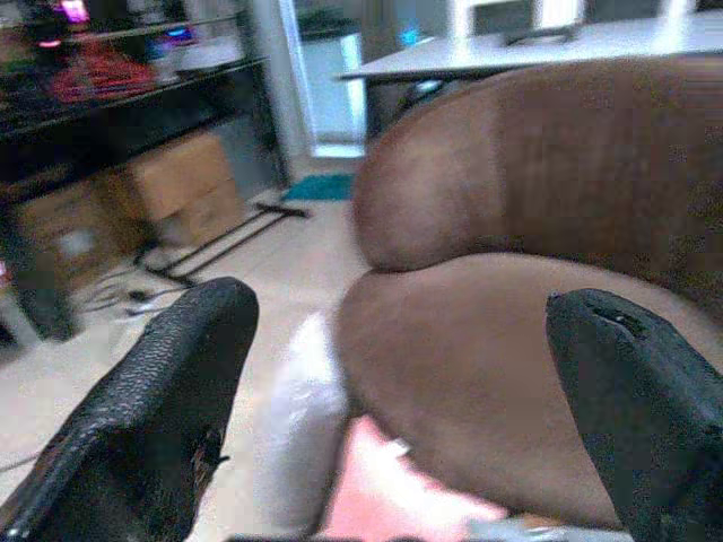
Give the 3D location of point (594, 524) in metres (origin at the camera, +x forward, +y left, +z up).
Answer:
(0.540, -0.267, -0.296)

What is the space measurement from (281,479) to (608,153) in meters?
0.848

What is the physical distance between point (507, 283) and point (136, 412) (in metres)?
0.861

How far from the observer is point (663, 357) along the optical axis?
70 millimetres

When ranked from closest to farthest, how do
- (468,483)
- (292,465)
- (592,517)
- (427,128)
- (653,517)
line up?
(653,517), (592,517), (468,483), (292,465), (427,128)

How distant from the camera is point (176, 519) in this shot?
0.231 feet

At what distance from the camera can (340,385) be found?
2.614 feet

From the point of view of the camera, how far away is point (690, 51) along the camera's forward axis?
0.894 meters

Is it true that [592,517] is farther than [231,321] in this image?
Yes

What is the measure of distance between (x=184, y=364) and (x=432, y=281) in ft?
2.854

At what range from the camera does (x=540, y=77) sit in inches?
36.62

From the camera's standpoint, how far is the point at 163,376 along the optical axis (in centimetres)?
6.5

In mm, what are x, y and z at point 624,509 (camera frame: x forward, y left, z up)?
(79, -44, -41)

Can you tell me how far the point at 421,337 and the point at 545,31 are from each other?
96.2 centimetres

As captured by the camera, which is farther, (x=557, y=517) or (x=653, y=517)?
(x=557, y=517)

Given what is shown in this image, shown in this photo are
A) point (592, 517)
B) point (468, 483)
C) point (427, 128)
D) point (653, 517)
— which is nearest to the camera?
point (653, 517)

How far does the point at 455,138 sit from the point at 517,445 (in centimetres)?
61.2

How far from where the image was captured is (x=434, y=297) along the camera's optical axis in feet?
2.811

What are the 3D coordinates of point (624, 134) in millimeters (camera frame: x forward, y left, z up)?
(832, -465, 247)

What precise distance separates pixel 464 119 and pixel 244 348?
3.107 feet

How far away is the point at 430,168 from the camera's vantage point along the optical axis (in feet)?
3.098

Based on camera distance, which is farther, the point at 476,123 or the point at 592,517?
the point at 476,123

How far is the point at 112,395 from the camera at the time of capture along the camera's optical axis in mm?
61
